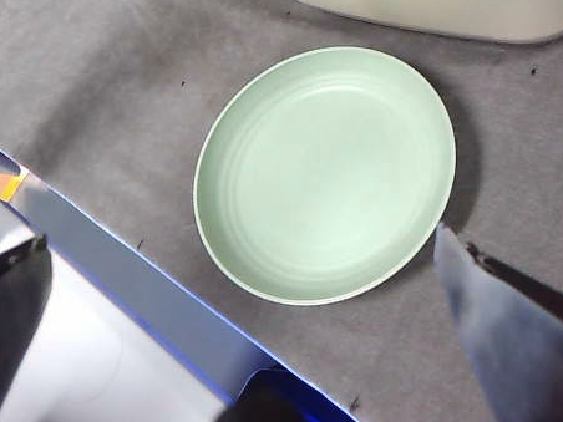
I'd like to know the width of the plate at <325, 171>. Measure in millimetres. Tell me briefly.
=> The plate at <325, 171>: about 196 mm.
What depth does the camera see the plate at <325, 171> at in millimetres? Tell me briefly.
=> 416 mm, roughly.
